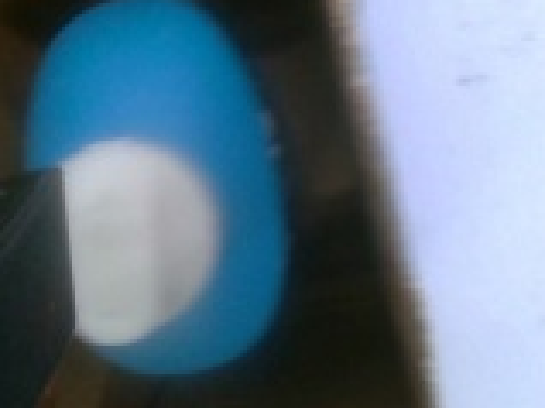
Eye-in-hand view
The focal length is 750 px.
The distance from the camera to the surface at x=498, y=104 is 0.303 m.
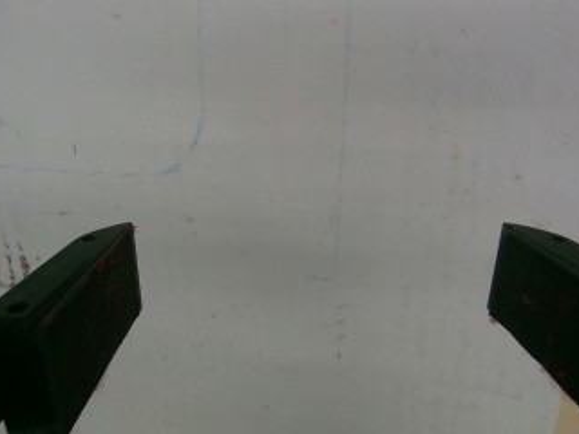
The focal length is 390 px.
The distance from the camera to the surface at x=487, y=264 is 0.196 m.
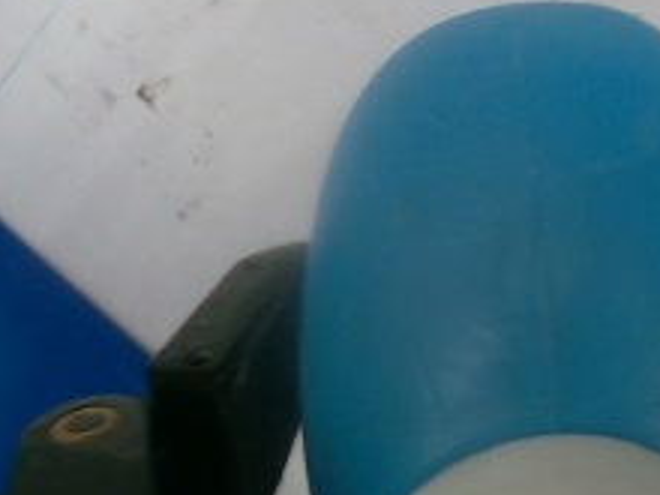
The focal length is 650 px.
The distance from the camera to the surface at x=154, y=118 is 0.228 m.
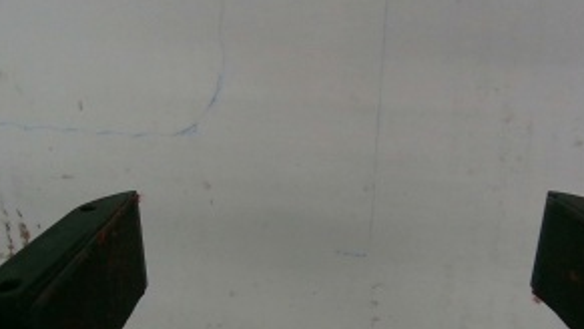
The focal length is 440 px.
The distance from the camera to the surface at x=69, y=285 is 0.067 m.
